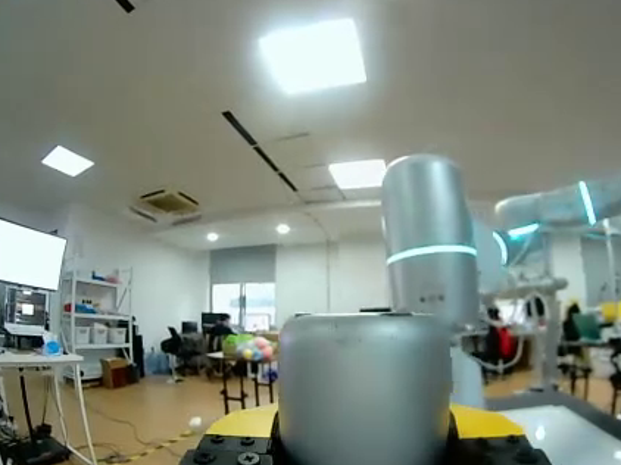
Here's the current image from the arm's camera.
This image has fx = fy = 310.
**how far apart the spot at 242,174 and the spot at 573,389
a: 3.9m
b: 1.3m
c: 2.7m
d: 1.9m**
a

**I need the actual distance from the spot at 554,305 to the spot at 331,190, not the on-screen one.
a: 1.7m
b: 2.9m
c: 1.0m
d: 0.6m**
b

**Depth estimate for the spot at 331,190, please.
a: 3.9m
b: 1.9m**
a

**Is the spot at 562,281 further away from the camera than the spot at 508,144?
a: No
b: Yes**
a

**I need to know which of the spot at 573,389 and the spot at 224,268 is farther from the camera.
a: the spot at 224,268
b: the spot at 573,389**
a

